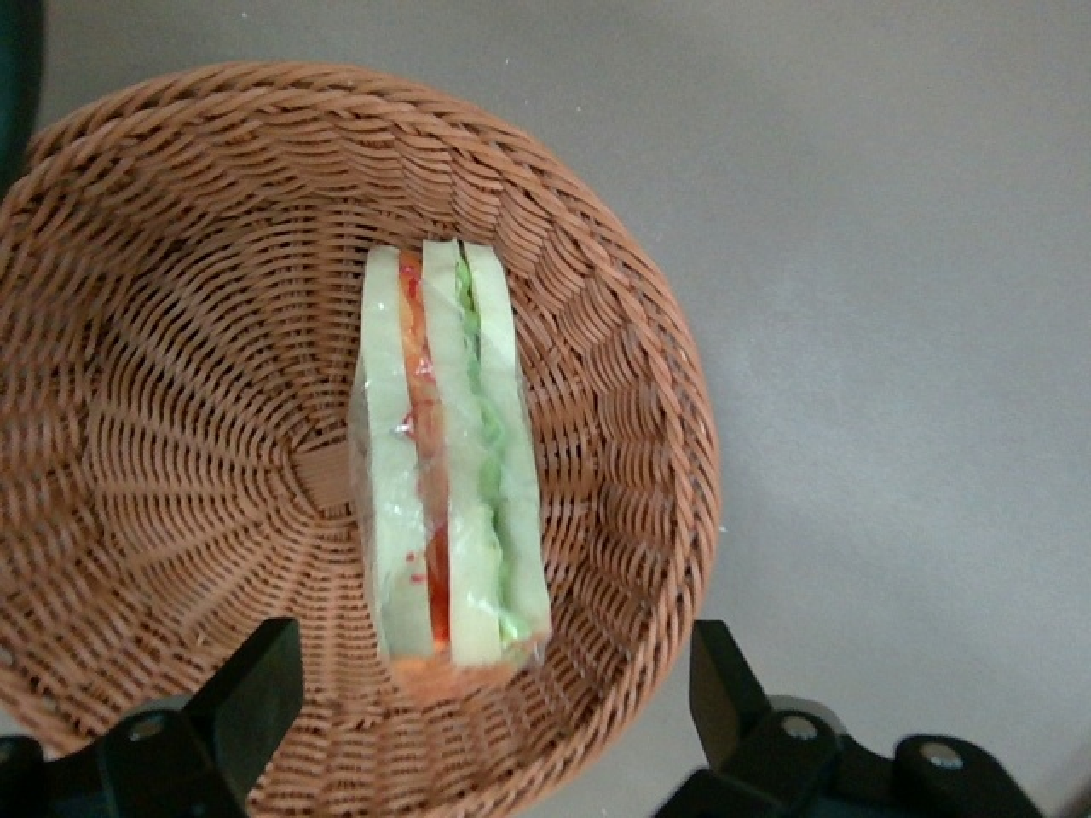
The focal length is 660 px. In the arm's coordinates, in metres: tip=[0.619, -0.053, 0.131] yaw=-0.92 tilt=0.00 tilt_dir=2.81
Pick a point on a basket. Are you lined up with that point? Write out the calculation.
Basket: at (191, 225)
Where the gripper would land: (501, 629)
Gap right in the image ≈ -0.125 m
Gap up in the image ≈ 0.112 m
Image right, in the arm's axes = (cos(yaw), sin(yaw)) = (cos(-0.92), sin(-0.92)) = (0.606, -0.796)
Image up, in the arm's axes = (-sin(yaw), cos(yaw)) = (0.796, 0.606)
Move = gap right · image right + gap up · image up = -0.125 · (0.606, -0.796) + 0.112 · (0.796, 0.606) = (0.013, 0.167) m
Goal = tip + move = (0.619, -0.053) + (0.013, 0.167) = (0.632, 0.114) m
Length of the move = √(0.013² + 0.167²) = 0.168 m
Lined up (within 0.02 m)? 0.168 ≥ 0.02, so no
